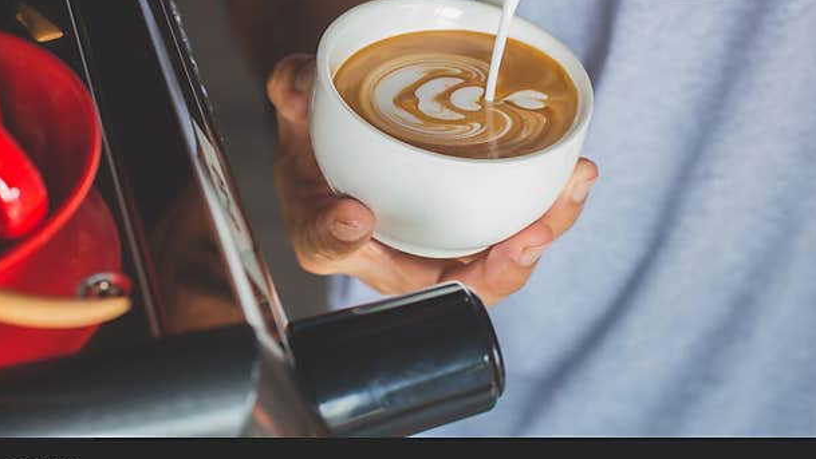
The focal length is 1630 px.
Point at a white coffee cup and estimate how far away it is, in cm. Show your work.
Position in the image: (421, 175)
Edge pixels: (324, 34), (528, 224)
Span in the image = √((528 - 324)² + (224 - 34)²) = 279 px
Actual span ≈ 10.6 cm
Distance = focal length · actual span / span in the image = 1630 · 10.6 / 279 = 61.9 cm
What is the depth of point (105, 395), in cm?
46.6
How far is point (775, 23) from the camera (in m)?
0.81
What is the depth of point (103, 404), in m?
0.46
